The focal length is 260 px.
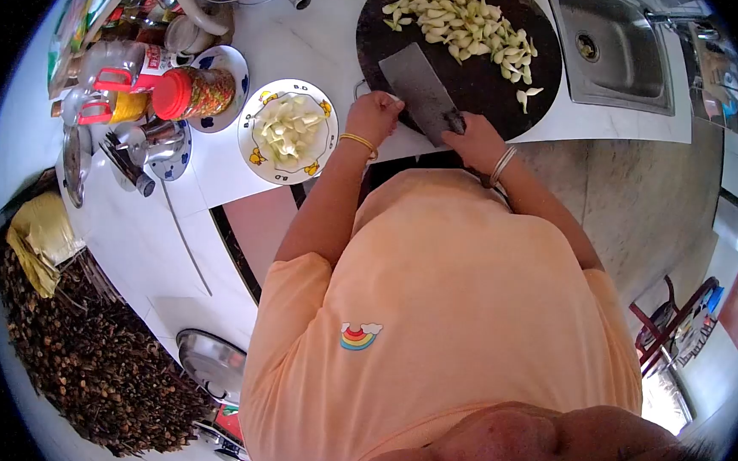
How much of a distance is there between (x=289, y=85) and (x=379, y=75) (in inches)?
6.52

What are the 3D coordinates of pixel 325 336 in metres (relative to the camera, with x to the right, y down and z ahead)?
(-0.036, 0.085, 0.196)

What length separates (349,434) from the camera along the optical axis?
0.138 metres

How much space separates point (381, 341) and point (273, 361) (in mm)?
97

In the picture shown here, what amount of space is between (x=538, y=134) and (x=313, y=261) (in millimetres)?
452

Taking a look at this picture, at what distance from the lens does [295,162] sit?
484 mm

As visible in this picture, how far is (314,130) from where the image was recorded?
0.455 metres

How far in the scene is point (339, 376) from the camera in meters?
0.168

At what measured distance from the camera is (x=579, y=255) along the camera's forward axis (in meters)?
0.280

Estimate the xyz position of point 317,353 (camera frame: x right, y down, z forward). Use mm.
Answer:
(-41, 96, 185)

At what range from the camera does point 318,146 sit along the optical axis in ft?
1.552

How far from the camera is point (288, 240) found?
35.8cm

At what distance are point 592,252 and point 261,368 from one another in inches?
17.56

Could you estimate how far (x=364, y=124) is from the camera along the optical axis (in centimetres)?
36.0

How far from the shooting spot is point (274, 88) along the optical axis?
41.1 centimetres

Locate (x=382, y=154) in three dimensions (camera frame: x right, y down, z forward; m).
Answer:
(0.024, -0.135, 0.451)
